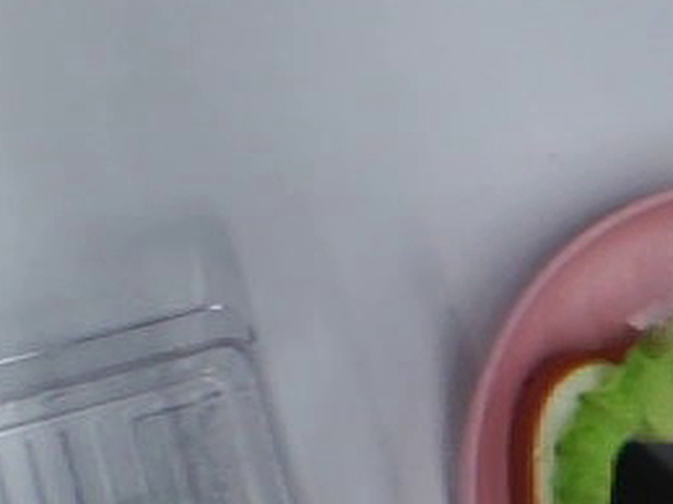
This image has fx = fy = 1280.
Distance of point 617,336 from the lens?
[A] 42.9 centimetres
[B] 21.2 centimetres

[A] 42.9 centimetres

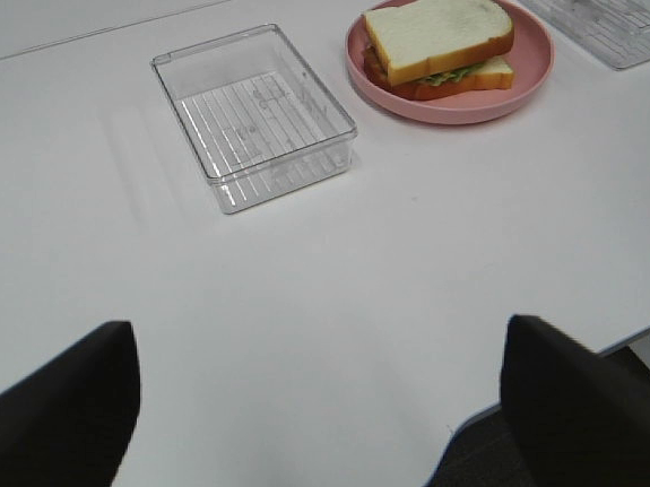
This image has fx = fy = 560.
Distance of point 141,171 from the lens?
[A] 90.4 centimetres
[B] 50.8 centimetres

[B] 50.8 centimetres

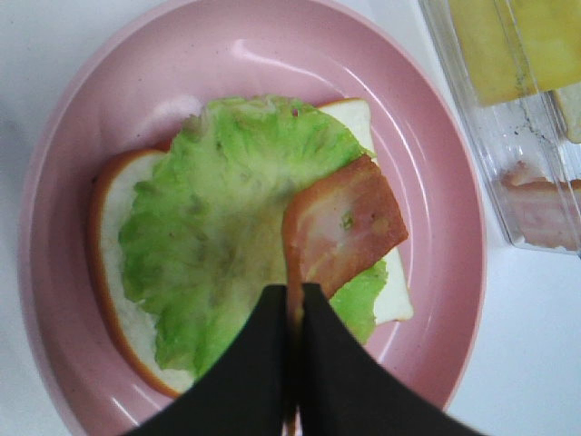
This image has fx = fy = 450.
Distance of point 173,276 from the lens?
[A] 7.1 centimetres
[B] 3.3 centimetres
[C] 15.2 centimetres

[C] 15.2 centimetres

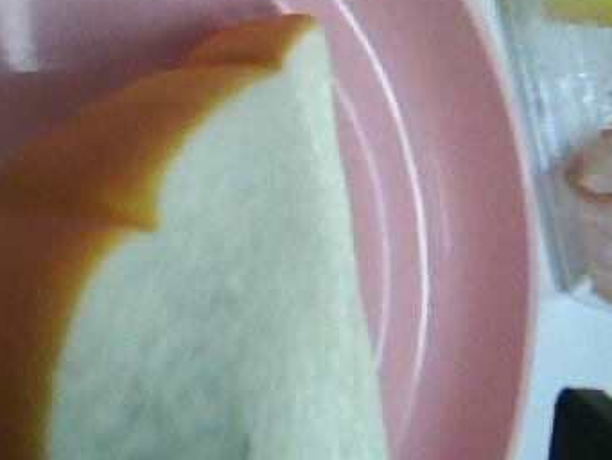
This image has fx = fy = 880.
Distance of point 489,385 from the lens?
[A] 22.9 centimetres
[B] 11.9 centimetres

[A] 22.9 centimetres

